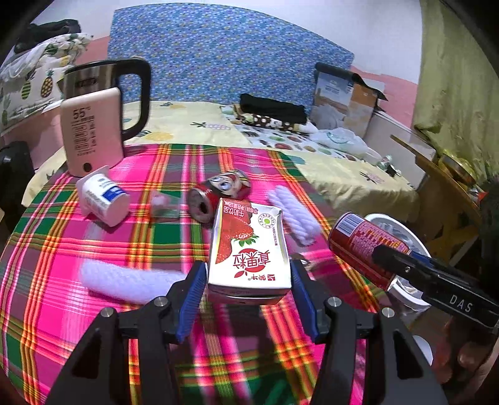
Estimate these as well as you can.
How wide does the hand have to open to take the strawberry milk carton seen at (249, 249) (cm)? Just the number. Answer: 5.0
Tell me the distance from the viewpoint to the strawberry milk carton seen at (249, 249). Use cm. Just the number. Answer: 12.0
